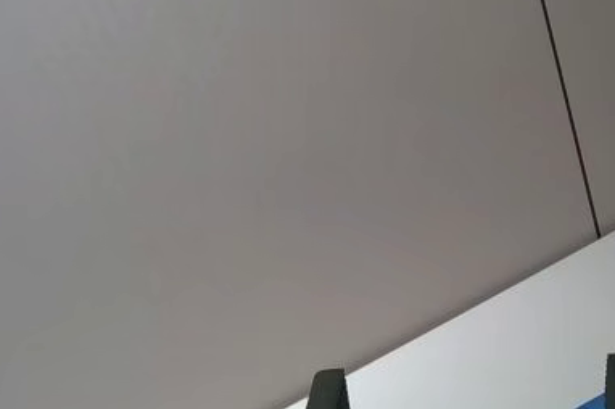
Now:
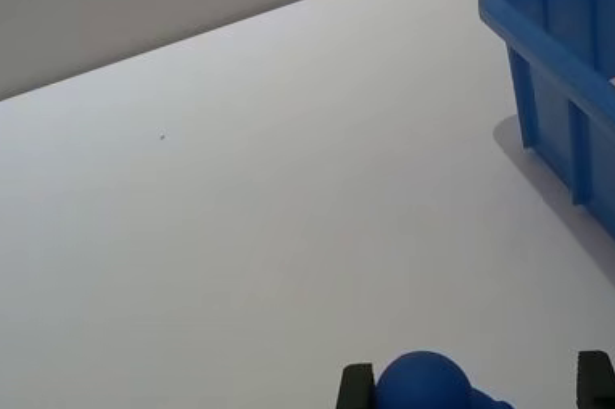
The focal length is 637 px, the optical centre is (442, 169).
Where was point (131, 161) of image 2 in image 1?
out of view
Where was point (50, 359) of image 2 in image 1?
out of view
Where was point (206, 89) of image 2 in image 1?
out of view
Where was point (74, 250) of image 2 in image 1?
out of view
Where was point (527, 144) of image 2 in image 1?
out of view
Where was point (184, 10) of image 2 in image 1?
out of view
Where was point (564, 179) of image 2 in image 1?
out of view
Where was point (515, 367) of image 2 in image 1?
out of view
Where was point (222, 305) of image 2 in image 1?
out of view
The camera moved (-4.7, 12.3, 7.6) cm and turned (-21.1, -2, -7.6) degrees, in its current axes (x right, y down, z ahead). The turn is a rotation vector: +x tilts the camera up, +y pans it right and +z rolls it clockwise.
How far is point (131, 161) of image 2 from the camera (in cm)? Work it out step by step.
Same point in image 1: out of view, so can't triangulate
Depth ≈ 33.7 cm
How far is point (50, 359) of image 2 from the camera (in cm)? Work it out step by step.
Same point in image 1: out of view, so can't triangulate
Depth ≈ 23.6 cm
